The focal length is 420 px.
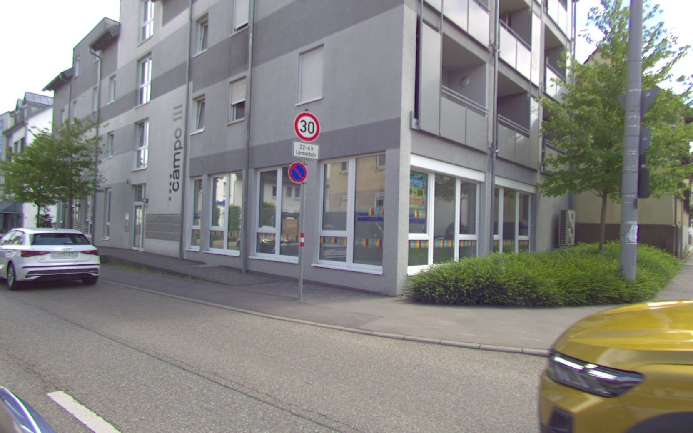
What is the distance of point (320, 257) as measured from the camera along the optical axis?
1060cm

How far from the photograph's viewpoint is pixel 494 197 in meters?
11.7

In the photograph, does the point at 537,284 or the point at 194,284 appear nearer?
the point at 537,284

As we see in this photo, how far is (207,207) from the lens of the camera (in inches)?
577

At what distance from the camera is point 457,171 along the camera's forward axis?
1048 cm

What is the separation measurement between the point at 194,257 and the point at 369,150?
8646mm

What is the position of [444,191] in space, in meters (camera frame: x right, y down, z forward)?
(3.66, -0.90, 15.38)

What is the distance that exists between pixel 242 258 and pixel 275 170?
2.77 meters

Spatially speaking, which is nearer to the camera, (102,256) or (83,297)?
(83,297)

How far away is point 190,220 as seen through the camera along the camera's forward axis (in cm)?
1561

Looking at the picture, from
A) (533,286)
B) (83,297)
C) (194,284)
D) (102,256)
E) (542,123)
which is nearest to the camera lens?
(533,286)

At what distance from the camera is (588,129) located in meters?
11.1

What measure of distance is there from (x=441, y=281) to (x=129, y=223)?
1667cm

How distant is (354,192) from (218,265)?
20.7ft

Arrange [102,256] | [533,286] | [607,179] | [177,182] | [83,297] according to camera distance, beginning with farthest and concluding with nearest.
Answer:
[177,182] > [607,179] > [102,256] > [83,297] > [533,286]

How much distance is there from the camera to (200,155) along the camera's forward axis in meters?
15.0

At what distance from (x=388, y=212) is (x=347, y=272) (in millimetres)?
1773

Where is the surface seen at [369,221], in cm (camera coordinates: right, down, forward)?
(53, 10, 949)

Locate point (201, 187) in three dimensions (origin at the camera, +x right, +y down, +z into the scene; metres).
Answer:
(-5.06, -0.98, 14.76)

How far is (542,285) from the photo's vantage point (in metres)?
7.70

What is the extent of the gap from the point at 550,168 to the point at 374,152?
9123 mm

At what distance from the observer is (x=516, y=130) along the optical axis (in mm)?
14018
